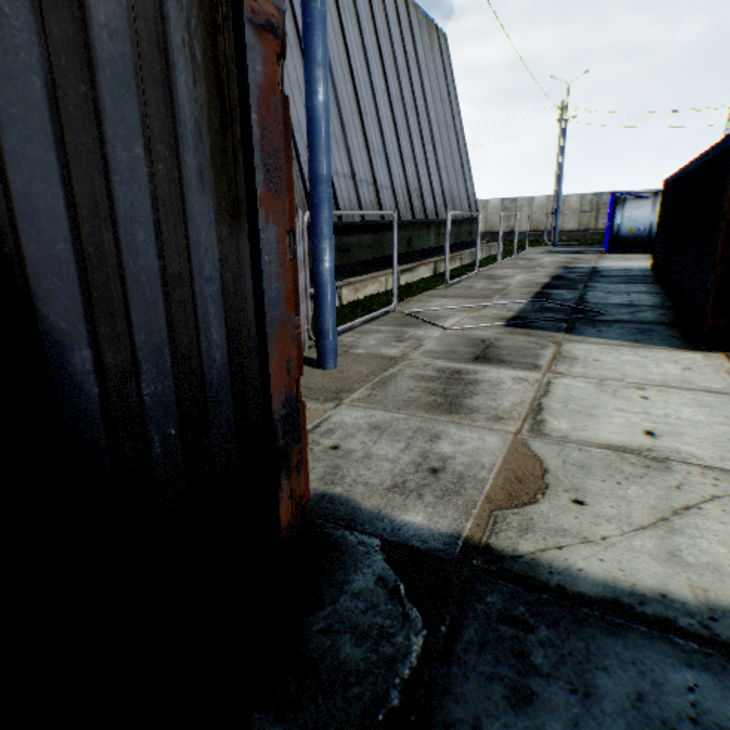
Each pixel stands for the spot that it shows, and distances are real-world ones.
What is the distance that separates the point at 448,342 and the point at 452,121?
2067 centimetres

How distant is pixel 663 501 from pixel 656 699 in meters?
1.73

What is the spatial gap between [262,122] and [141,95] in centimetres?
55

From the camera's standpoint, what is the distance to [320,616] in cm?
250

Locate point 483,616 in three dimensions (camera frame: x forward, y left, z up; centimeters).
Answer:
(253, -60, -128)

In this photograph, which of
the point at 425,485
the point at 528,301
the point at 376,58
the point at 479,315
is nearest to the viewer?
the point at 425,485

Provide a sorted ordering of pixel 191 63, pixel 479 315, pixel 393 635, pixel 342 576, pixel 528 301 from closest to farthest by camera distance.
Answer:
pixel 191 63 → pixel 393 635 → pixel 342 576 → pixel 479 315 → pixel 528 301

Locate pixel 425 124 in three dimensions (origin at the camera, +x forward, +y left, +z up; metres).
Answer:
(20.67, -2.56, 10.45)

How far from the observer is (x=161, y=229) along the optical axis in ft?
5.20

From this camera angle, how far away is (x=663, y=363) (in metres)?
6.75

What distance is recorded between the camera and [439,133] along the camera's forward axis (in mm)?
22240

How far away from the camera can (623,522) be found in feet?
10.9

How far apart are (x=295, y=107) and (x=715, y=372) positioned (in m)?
10.5

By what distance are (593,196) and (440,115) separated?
2178 cm

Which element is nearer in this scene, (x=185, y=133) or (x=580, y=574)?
(x=185, y=133)

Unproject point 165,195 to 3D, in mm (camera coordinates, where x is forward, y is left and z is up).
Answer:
(1584, 694, 589)

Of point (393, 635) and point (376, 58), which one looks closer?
point (393, 635)

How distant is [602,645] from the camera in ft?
7.81

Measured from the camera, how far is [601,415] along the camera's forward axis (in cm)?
505

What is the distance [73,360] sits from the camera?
1.33 m

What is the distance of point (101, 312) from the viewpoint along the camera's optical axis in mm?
1417

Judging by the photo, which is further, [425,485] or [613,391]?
[613,391]

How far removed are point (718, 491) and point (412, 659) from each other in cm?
276
